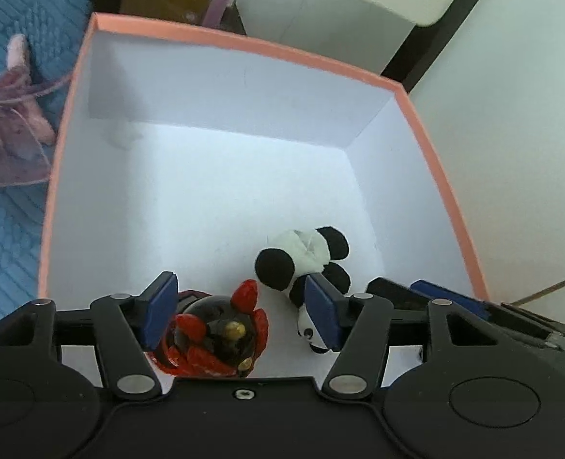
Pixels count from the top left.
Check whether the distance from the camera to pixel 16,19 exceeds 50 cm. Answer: No
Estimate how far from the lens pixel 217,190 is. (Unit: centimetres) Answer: Close to 28.2 cm.
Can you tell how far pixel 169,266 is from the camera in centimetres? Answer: The depth is 24.2 cm.
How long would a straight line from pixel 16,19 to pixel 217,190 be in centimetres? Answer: That's roughly 23.8 cm.
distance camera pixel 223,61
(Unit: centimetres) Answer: About 25.2 cm from the camera.
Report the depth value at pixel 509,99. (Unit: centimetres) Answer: About 30.0 cm from the camera.
